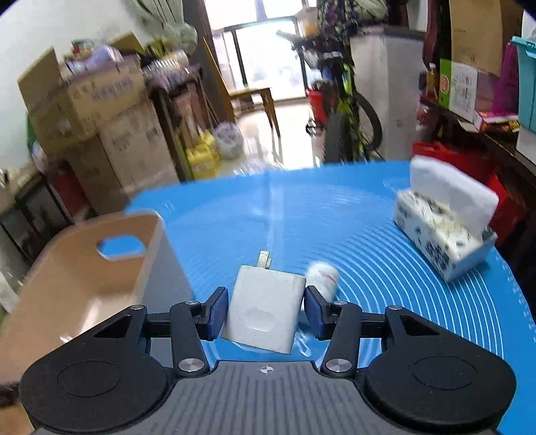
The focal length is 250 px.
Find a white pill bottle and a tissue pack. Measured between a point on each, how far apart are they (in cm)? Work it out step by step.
White pill bottle: pixel (323, 275), depth ≈ 25.0 cm
Tissue pack: pixel (445, 227), depth ≈ 24.1 cm
Difference across the image ≈ 16.1 cm
Depth difference = 25.0 - 24.1 = 0.9 cm
Distance = √(difference across the image² + depth difference²) = √(16.1² + 0.9²) = 16.1 cm
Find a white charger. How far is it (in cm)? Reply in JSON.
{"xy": [264, 310], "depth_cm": 12.0}
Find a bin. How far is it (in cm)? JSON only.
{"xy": [83, 274], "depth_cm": 29.0}
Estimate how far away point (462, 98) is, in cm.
60.2
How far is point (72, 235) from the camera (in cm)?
26.2
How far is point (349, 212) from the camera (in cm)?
37.2
